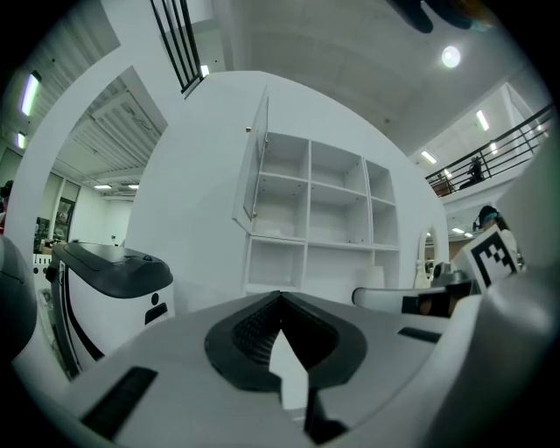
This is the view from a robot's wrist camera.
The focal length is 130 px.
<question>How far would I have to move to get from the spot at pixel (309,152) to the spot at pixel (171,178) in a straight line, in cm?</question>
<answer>107.3 cm</answer>
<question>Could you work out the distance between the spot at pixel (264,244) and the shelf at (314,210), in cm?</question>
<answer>43.0 cm</answer>
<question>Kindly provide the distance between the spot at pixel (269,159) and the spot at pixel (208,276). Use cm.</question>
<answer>95.7 cm</answer>
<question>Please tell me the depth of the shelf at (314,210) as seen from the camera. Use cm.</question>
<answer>93.6 cm</answer>
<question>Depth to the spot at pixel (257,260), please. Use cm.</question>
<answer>82.2 cm</answer>
